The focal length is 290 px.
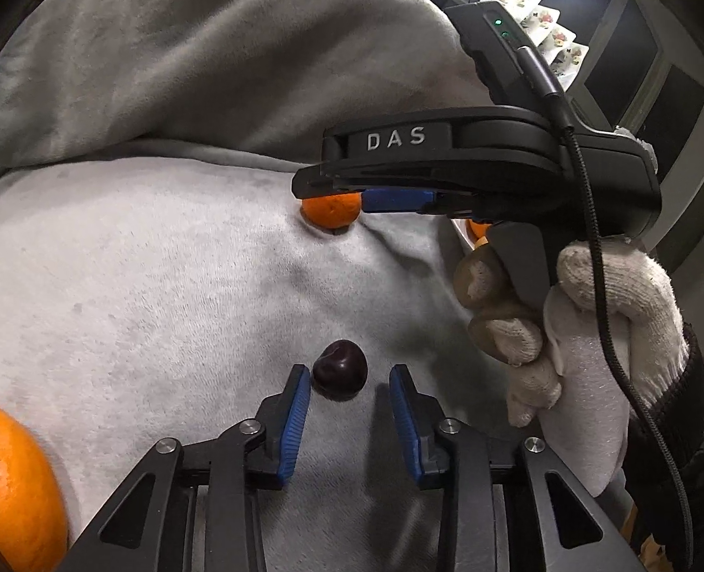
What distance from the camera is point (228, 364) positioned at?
0.367 ft

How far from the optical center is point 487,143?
6.6 cm

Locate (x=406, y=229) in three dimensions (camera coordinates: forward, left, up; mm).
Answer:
(235, -46, 48)

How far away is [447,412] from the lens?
135 mm

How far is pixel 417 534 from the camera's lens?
0.086 m

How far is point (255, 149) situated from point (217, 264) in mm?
139

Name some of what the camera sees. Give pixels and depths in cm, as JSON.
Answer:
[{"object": "dark cherry", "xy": [340, 369], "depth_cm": 11.4}]

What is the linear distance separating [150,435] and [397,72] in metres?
0.282

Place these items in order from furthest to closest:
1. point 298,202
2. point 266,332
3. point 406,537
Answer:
point 298,202
point 266,332
point 406,537

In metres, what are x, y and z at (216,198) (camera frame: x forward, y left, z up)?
(0.174, 0.092, 0.061)

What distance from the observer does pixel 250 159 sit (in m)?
0.220

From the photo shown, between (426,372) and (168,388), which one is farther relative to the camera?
(426,372)

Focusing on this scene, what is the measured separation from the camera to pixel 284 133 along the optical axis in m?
0.219

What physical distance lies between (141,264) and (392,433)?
0.153 metres

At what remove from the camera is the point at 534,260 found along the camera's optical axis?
9.3 cm

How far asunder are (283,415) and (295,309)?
6.8cm

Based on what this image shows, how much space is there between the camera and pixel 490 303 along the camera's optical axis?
0.112 metres

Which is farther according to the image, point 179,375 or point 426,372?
point 426,372
